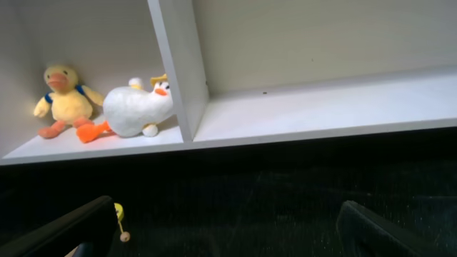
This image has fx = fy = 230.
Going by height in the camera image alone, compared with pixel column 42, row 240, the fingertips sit higher.
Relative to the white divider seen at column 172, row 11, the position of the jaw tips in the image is lower.
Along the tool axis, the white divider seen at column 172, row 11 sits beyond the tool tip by 247 millimeters.
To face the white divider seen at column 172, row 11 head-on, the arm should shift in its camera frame up.
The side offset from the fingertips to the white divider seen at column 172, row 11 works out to 72 millimeters to the left.
